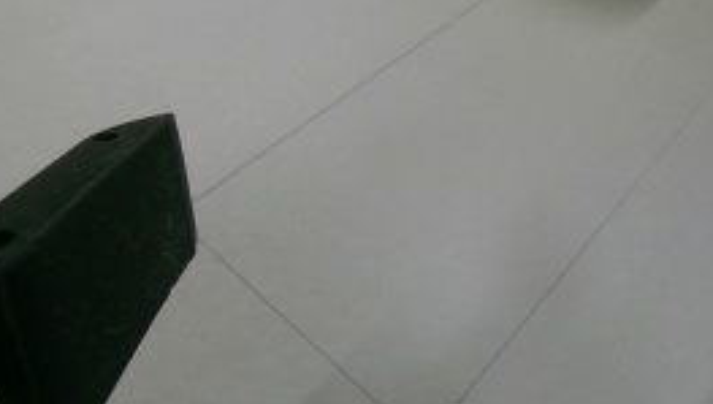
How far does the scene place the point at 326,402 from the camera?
133 millimetres

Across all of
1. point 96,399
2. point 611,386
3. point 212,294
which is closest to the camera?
point 96,399

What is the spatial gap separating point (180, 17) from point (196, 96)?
0.046 m

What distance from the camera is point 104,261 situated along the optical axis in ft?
0.251

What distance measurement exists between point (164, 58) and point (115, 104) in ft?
0.085

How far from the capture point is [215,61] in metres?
0.210

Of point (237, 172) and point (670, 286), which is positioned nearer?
point (670, 286)

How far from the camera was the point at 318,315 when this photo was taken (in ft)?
0.482

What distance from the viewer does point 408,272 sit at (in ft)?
0.504

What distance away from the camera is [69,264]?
0.070m

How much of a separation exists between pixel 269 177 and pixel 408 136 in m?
0.044

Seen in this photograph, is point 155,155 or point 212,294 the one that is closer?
point 155,155

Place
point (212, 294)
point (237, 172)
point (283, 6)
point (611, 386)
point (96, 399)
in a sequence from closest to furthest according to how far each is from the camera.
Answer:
point (96, 399)
point (611, 386)
point (212, 294)
point (237, 172)
point (283, 6)

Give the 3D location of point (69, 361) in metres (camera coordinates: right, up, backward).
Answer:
(-0.032, -0.018, -0.070)

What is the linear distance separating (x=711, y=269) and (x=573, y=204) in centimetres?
4.1

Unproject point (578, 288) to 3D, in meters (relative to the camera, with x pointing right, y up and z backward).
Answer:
(0.058, -0.023, -0.148)

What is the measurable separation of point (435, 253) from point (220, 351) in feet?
0.191

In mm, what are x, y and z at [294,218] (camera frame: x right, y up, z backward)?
(-17, -4, -166)

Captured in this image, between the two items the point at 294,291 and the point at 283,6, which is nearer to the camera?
the point at 294,291

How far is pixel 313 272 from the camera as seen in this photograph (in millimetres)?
155

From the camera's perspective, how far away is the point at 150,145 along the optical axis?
0.087 m

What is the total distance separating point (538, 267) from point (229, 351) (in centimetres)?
8.0

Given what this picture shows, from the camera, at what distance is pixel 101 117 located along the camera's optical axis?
7.63 inches
